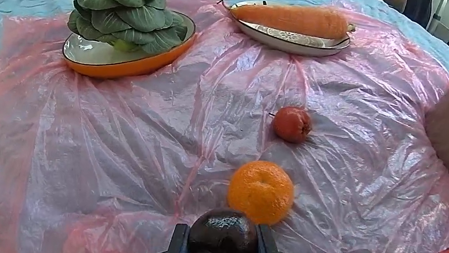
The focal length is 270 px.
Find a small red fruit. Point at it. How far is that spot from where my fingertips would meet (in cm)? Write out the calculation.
Where the fingertips would meet: pixel (219, 233), depth: about 13.1 cm
Small red fruit: pixel (292, 124), depth: about 22.1 cm
Forward = object depth - fingertip depth = 22.1 - 13.1 = 9.0 cm
Right of the fingertips: about 6.1 cm
Down from the fingertips: about -6.6 cm
Distance = sqrt(forward^2 + right^2 + down^2) = sqrt(9.0^2 + 6.1^2 + (-6.6)^2) = 12.7 cm
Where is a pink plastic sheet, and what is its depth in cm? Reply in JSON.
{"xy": [85, 151], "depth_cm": 19.6}
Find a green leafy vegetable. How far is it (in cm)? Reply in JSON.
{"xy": [123, 10], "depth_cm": 25.3}
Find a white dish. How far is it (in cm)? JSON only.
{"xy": [290, 39], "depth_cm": 33.8}
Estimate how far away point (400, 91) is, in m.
0.293
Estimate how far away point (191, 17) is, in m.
0.346
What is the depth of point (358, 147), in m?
0.228
